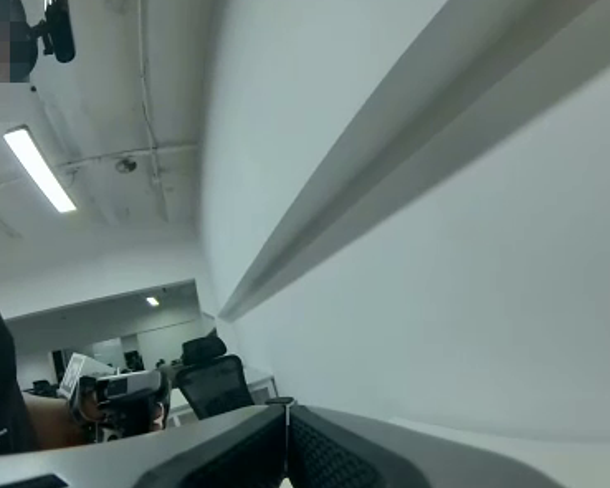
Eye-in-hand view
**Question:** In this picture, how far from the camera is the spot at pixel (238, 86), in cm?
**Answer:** 116.8 centimeters

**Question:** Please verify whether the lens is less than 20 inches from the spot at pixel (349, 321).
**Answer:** No

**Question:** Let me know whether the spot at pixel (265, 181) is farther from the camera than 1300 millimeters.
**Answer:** No

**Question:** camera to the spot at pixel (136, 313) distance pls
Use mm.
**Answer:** 4489 millimeters

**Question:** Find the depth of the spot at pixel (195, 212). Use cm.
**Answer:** 355.5 centimeters

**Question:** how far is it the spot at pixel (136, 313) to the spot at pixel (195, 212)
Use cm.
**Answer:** 289.2 centimeters

